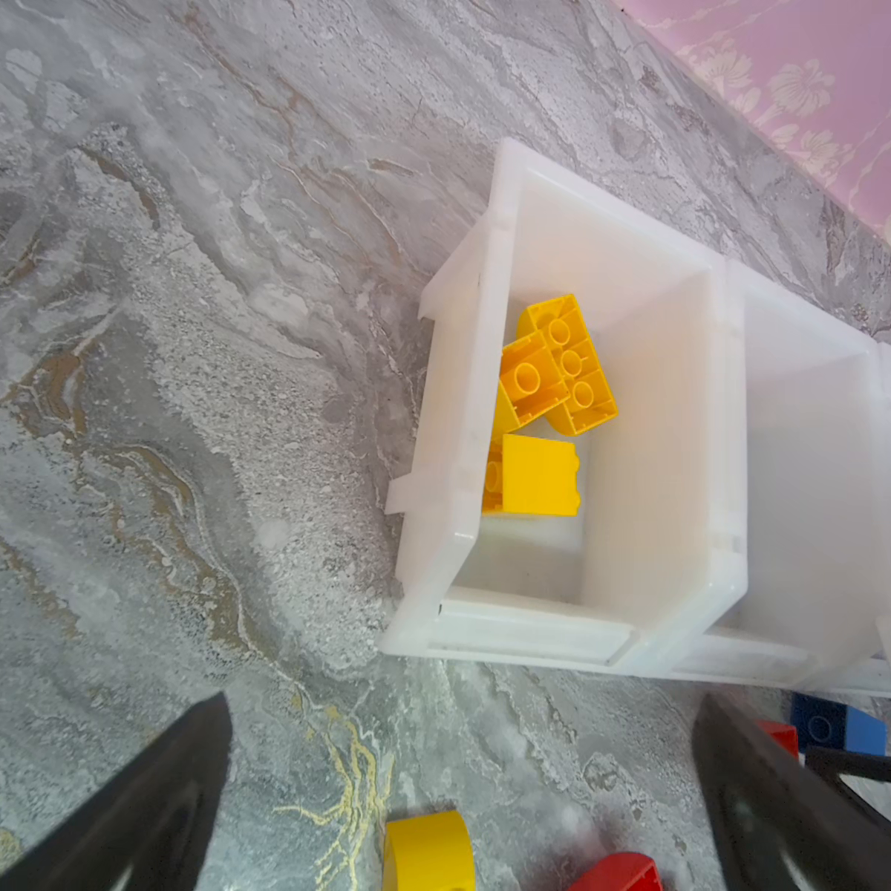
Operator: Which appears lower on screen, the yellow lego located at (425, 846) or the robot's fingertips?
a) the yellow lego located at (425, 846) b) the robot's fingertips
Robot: a
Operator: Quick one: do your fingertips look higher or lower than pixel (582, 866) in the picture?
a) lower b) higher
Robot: b
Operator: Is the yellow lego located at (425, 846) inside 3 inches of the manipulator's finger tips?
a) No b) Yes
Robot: a
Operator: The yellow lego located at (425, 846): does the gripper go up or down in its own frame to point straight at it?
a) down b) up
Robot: a
